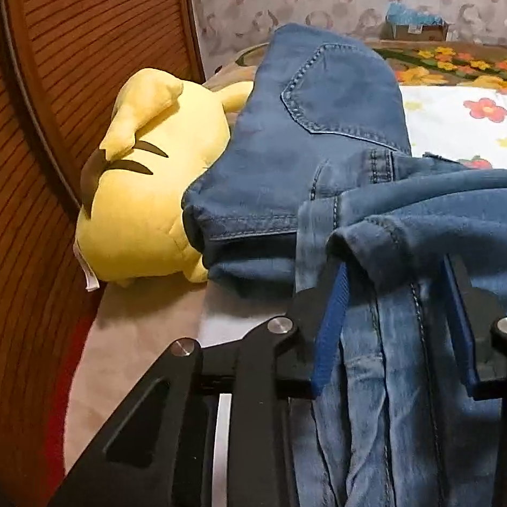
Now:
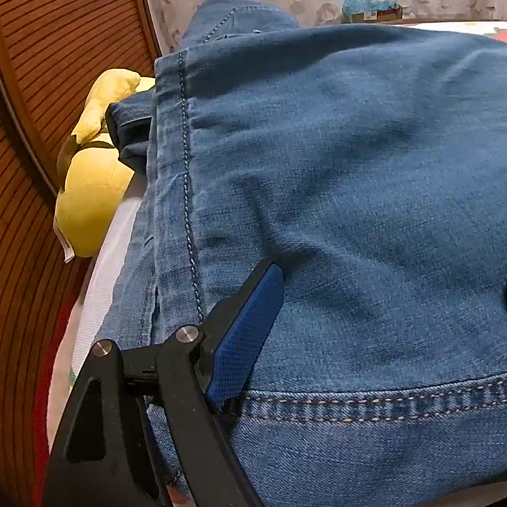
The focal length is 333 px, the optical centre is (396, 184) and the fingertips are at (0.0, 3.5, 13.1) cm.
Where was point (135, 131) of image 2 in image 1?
[231, 246]
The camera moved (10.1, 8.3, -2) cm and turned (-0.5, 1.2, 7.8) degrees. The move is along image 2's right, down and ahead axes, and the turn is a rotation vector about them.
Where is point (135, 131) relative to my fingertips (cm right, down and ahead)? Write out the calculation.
Match in image 1: (231, 246)
Lens distortion: too large to triangulate
Estimated depth ≈ 18.4 cm
Right of the camera ≈ -18.9 cm
Down from the camera ≈ -3.9 cm
Offset = (right, down, depth) − fingertips = (-18.9, -3.9, 18.4) − (0.0, 3.5, 13.1) = (-18.9, -7.4, 5.3) cm
Between the fingers? no
